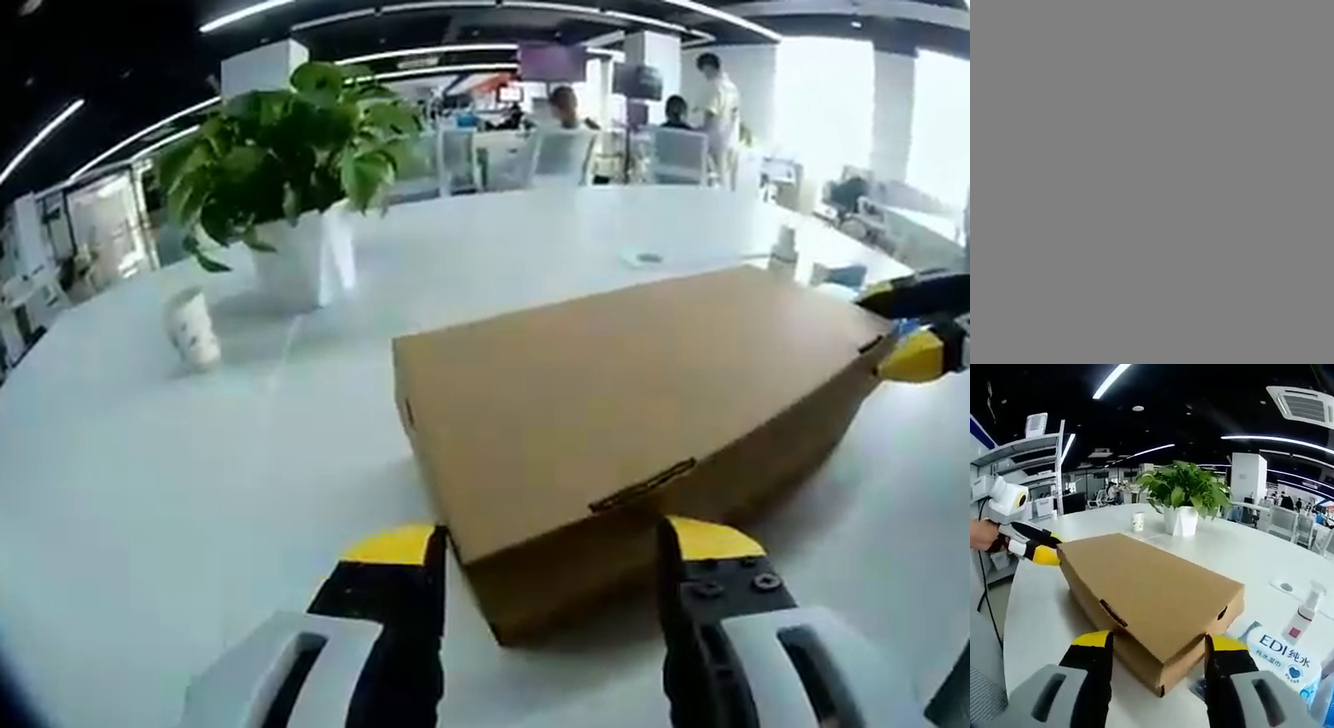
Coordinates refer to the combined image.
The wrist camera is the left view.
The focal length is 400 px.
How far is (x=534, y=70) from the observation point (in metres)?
2.67

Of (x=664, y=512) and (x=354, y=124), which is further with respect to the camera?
(x=354, y=124)

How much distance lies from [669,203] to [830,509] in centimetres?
86.0

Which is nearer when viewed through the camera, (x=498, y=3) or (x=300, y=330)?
(x=300, y=330)

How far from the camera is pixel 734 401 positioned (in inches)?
5.19

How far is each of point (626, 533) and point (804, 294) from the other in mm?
212

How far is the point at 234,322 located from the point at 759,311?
0.60 metres

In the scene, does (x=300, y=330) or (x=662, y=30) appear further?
(x=662, y=30)

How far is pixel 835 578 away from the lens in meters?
0.14

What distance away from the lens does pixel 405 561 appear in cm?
9.2

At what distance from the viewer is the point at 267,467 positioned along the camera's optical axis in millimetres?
274

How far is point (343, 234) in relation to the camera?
0.49m

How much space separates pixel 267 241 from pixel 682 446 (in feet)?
1.51

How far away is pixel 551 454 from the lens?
125mm

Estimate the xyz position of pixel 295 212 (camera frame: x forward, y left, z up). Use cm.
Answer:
(39.3, 21.6, 16.3)

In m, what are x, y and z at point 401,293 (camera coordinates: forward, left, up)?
(0.509, 0.109, 0.091)

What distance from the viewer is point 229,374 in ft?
1.27
